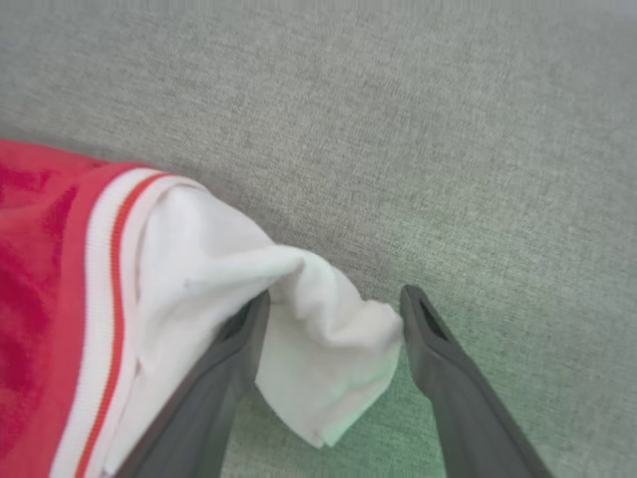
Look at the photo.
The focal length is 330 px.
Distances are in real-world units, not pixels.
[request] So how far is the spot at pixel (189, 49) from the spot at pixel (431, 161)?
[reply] 116 millimetres.
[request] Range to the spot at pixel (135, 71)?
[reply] 141 millimetres.
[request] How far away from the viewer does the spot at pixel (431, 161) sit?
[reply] 133 millimetres.
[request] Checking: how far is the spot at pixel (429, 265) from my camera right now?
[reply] 121 millimetres.
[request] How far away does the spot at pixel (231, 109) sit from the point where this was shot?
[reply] 136 millimetres.
